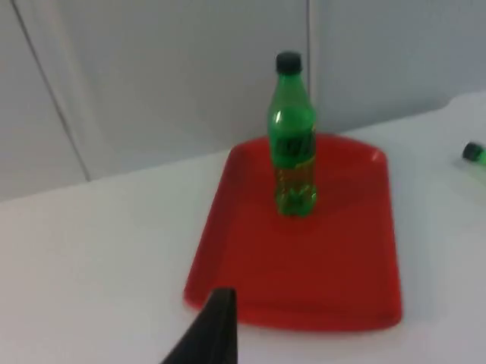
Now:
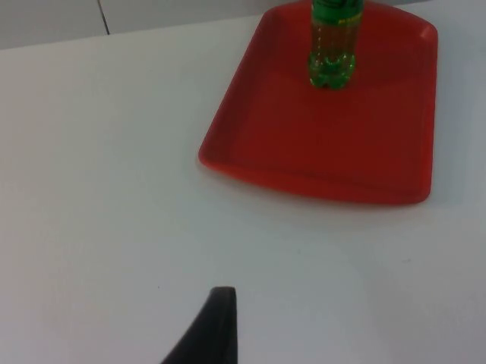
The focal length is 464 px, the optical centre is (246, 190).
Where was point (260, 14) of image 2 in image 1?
[228, 151]
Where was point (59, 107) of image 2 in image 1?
[45, 261]
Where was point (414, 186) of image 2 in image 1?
[387, 308]
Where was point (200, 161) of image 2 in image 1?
[185, 303]
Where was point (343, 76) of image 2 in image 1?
[308, 204]
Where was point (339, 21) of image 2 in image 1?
[296, 166]
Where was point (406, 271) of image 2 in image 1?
out of view
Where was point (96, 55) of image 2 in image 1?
[79, 205]
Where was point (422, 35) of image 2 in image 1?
[373, 159]
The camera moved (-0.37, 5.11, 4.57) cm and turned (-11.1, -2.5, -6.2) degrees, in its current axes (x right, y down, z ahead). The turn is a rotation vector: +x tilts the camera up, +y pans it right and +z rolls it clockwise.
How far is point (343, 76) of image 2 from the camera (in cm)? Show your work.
Match in image 1: (308, 204)
Lens distortion: small
Corrected for the turn = (308, 204) rotated by (11.1, 2.5, 6.2) degrees = (333, 121)
Shift in y = 121 - 76 = 45 px
Pixels from centre = 121 - 190 = -69 px
Depth = (focal length * move down - pixels from centre * move ahead) / shift = (464 * 5.11 - (-69) * 4.57) / 45 = (2371.04 - (-315.33)) / 45 = 2686.37 / 45 = 59.7 cm
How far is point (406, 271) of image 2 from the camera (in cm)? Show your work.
Match in image 1: out of view, so can't triangulate
Depth ≈ 43.9 cm
